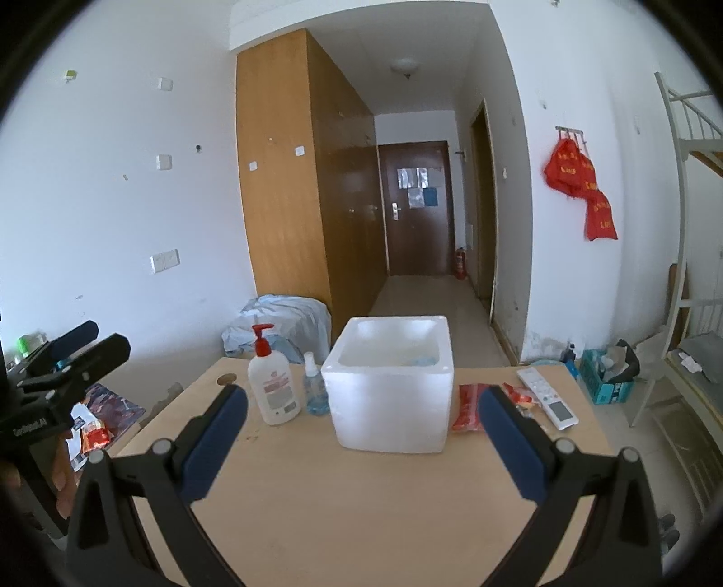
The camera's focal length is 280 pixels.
Question: Tell me the distance between the white remote control seen at column 547, row 398 and the surface at column 372, row 88.
Answer: 10.9 ft

Question: Tell me the distance between the pale wooden worktop seen at column 362, row 510 and the flat red plastic packet seen at column 469, row 407.
Answer: 0.8 ft

Question: Tell me the distance between the surface at column 330, row 180 and the surface at column 382, row 466.
Answer: 6.0 ft

Question: Tell me the distance between the surface at column 544, row 326 and the surface at column 239, row 212.
Answer: 7.0 ft

Question: Tell me the distance between the surface at column 532, row 116 and the surface at column 584, row 316.
Answer: 4.1 ft

Question: How far back from the lens is the flat red plastic packet seen at column 469, row 407?
Answer: 1.4 ft

Question: Which has the larger distance to the camera, the white remote control seen at column 547, row 398 or the pale wooden worktop seen at column 362, row 510?
Answer: the white remote control

Question: Which object lies further away from the lens, the surface at column 382, row 466 or the surface at column 330, row 180?
Answer: the surface at column 330, row 180

